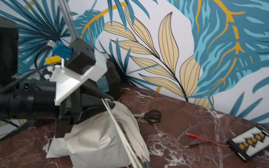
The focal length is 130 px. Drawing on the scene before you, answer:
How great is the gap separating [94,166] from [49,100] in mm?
261

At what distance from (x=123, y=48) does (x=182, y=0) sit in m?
0.332

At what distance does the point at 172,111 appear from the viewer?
567 mm

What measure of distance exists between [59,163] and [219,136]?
55.7 cm

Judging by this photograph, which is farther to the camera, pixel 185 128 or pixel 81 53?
pixel 185 128

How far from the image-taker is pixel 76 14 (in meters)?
0.766

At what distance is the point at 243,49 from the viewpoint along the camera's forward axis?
0.411 m

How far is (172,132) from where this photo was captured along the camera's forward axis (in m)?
0.483

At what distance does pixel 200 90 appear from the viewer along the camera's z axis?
0.554m

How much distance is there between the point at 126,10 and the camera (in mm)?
586

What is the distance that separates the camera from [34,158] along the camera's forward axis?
49.0cm

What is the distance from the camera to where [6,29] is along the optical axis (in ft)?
0.525

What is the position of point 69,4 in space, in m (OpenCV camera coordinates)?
(-0.344, -0.391, 0.759)

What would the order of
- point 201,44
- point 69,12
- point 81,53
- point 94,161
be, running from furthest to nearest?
point 69,12 → point 201,44 → point 94,161 → point 81,53

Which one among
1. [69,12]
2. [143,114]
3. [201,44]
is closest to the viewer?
[201,44]

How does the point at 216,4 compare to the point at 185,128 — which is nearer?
the point at 216,4

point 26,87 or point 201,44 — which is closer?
point 26,87

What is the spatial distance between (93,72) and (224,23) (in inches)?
17.12

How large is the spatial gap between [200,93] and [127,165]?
0.395 m

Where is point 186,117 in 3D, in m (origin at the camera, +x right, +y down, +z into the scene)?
(0.214, 0.126, 0.531)

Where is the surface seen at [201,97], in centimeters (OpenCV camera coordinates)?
(29.2, 5.5, 56.4)

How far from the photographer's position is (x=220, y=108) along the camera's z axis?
0.537 meters

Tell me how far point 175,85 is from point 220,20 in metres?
0.285
